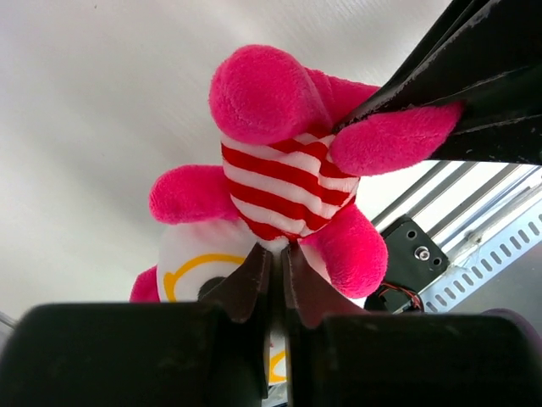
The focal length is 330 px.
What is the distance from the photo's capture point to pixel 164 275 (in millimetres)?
159

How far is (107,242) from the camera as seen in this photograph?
0.283 m

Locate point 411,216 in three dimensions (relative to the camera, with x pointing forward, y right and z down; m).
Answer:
(0.298, 0.123, 0.011)

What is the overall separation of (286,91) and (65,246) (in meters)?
0.266

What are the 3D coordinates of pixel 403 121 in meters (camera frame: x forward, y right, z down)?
(0.103, 0.040, -0.026)

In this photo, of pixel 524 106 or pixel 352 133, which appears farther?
pixel 352 133

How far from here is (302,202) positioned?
4.91 inches

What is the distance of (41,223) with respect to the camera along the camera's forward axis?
0.896 feet

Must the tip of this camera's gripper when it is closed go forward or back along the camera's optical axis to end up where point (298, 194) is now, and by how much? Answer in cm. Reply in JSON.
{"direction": "back", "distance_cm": 2.6}

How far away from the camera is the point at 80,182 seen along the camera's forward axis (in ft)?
0.867

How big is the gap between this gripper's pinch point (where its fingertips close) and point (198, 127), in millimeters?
146

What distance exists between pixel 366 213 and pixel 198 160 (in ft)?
0.496

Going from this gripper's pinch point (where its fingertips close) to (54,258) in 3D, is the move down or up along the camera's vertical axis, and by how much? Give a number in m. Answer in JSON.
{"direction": "down", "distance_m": 0.028}

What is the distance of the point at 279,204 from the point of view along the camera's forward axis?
0.125m

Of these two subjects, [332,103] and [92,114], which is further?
[92,114]

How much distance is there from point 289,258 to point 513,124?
7.5 cm

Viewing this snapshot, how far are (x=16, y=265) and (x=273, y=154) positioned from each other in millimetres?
286

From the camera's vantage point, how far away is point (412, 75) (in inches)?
3.92

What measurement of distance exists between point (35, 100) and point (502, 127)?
0.945 feet

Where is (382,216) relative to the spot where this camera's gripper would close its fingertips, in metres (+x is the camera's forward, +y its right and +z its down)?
(0.147, 0.095, -0.008)

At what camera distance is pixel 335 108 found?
0.123m

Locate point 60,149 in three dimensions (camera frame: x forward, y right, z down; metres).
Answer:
(0.254, -0.167, -0.042)

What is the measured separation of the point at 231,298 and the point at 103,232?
9.51 inches

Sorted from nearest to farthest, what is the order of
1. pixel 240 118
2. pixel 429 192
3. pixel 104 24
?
pixel 240 118 < pixel 104 24 < pixel 429 192

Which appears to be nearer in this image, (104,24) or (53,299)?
(104,24)

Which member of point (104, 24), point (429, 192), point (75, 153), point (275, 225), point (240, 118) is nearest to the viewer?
point (240, 118)

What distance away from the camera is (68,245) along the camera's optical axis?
282mm
